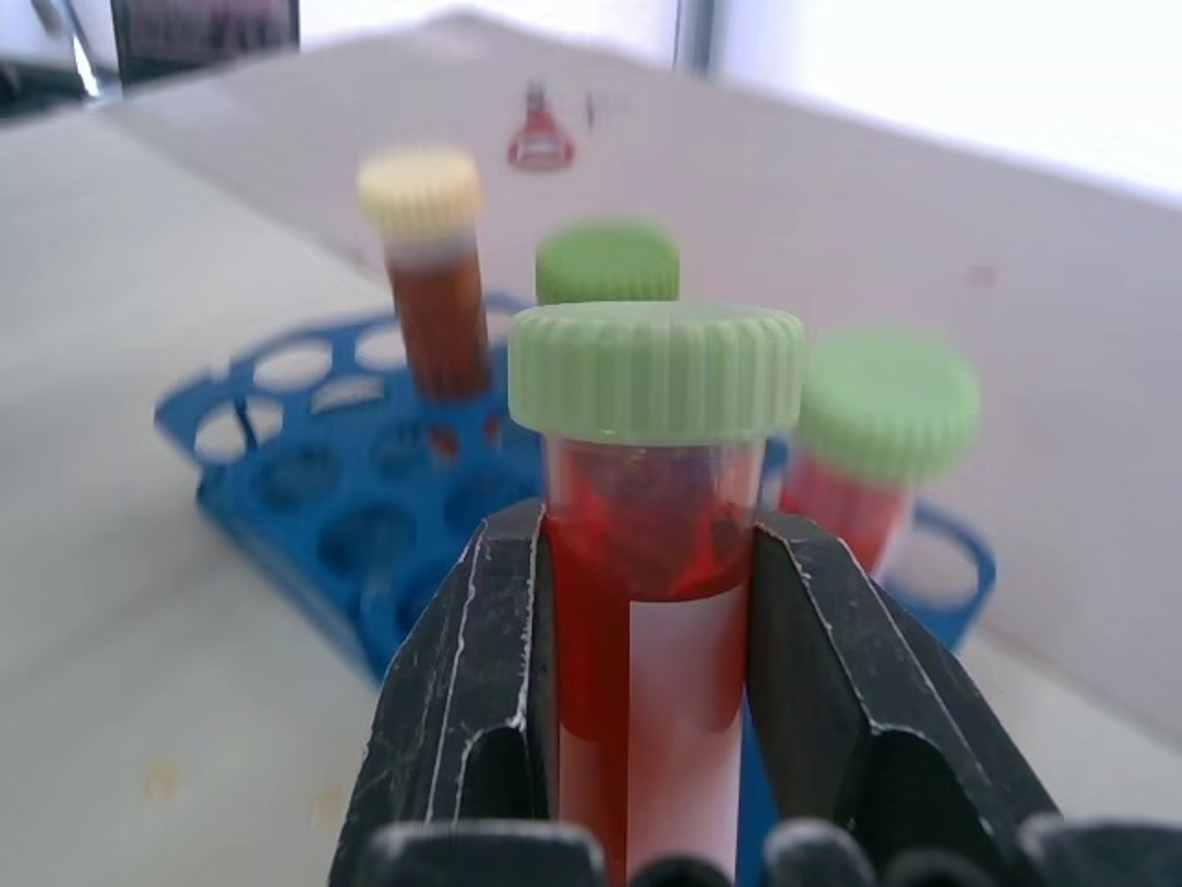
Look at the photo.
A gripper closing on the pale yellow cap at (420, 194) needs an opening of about three centimetres.
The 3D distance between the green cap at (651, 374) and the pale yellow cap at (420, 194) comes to fifteen centimetres.
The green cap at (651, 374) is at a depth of seven centimetres.
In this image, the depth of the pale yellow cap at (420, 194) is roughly twenty centimetres.
